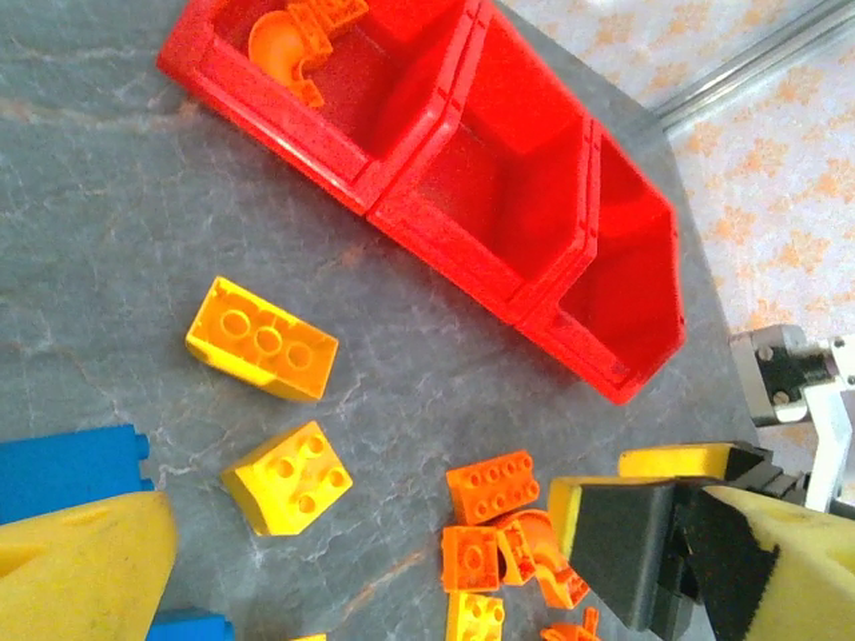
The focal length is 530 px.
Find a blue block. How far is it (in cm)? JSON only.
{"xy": [63, 470], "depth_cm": 16.3}
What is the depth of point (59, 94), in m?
0.230
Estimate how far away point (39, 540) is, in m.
0.075
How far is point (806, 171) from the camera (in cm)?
66.1
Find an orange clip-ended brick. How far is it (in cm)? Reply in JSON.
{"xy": [488, 488], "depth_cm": 30.4}
